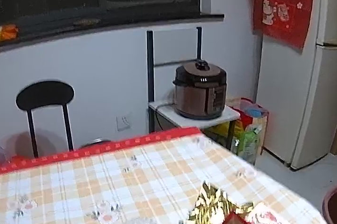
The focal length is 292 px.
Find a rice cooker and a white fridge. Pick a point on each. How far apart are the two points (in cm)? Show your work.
Rice cooker: at (201, 90), depth ≈ 138.6 cm
White fridge: at (313, 59), depth ≈ 137.1 cm
Offset across the image ≈ 72.5 cm
Depth offset = 138.6 − 137.1 = 1.5 cm
Total distance = √(offset across the image² + depth offset²) = √(72.5² + 1.5²) = 72.5 cm
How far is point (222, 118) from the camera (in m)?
1.51
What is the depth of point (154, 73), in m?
1.66
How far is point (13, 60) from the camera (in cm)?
127.4
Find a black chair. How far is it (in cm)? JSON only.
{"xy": [45, 96], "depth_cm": 115.1}
